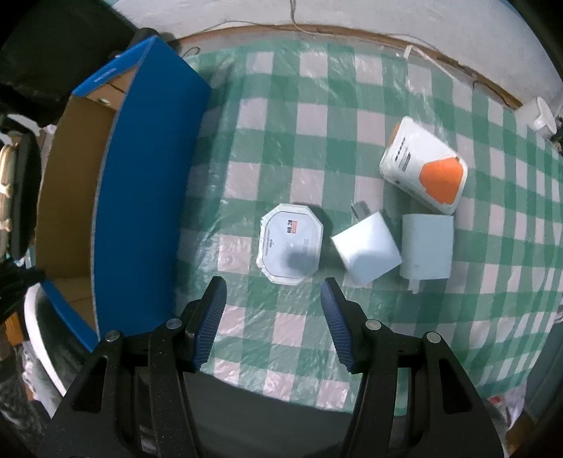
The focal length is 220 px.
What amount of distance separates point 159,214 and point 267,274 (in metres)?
0.119

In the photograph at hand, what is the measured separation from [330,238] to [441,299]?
5.68 inches

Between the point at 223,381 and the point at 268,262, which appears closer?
the point at 268,262

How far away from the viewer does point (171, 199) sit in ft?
0.671

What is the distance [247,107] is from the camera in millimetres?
193

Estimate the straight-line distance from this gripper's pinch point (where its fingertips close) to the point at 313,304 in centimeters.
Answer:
8.4

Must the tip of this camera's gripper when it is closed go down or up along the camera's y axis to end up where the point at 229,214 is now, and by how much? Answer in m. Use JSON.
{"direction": "up", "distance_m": 0.050}

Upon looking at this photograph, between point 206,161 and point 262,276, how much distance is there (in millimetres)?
129

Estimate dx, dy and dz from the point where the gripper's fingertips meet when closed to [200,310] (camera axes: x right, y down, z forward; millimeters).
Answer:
(-32, -1, -44)

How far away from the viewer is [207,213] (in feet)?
0.675

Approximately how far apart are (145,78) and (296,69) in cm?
15.0

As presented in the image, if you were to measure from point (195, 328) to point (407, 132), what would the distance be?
20.9 centimetres

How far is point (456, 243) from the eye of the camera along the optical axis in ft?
0.548

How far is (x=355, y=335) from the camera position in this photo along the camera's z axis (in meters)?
0.072

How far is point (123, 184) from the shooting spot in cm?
14.1

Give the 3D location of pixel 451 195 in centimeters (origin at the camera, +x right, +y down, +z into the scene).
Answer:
(16.4, -3.0, 14.7)

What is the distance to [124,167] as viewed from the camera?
5.46 inches

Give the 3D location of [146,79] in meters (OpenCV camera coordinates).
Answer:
(-0.107, -0.127, 0.129)

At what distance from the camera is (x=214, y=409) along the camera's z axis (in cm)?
22.5

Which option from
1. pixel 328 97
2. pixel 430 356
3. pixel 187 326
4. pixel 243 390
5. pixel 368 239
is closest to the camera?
pixel 430 356

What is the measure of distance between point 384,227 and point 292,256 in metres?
0.081

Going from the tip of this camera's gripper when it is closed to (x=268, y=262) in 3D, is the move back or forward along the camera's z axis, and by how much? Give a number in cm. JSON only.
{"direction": "forward", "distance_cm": 5.1}

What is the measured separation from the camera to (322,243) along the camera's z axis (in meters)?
0.195

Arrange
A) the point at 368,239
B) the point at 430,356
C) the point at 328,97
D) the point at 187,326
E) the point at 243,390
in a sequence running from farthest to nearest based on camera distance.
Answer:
1. the point at 243,390
2. the point at 328,97
3. the point at 368,239
4. the point at 187,326
5. the point at 430,356

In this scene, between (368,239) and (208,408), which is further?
(208,408)

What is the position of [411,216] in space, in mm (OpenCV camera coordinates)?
(119, -10, 158)
